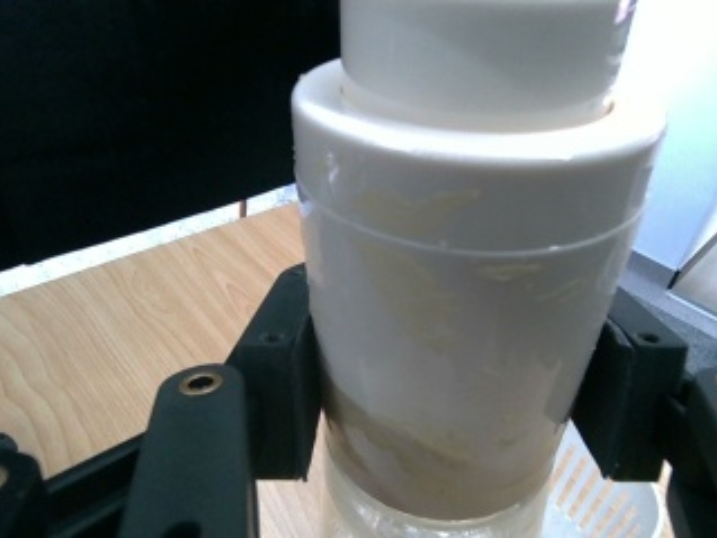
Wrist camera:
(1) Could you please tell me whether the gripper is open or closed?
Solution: Partly open, around the white container
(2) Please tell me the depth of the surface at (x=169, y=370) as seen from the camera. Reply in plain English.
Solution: Somewhere near 39.4 centimeters.
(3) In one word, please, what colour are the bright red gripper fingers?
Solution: Black
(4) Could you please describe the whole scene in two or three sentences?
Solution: A glossy white container with a narrower top part and some yellowish residue on its surface stands out in the foreground, with black gripper fingers on either side of it. Behind it are a light wood-grain surface and a large black area, with part of a white slotted item at the lower right. The upper right is brightly lit, with a pale wall and a grey floor.
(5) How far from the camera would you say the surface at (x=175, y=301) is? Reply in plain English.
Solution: Roughly 46.1 centimeters from the viewpoint.
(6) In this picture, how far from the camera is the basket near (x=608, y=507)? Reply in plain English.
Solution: 25.2 centimeters or so.
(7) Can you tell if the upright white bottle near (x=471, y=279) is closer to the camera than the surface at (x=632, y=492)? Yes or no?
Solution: Yes.
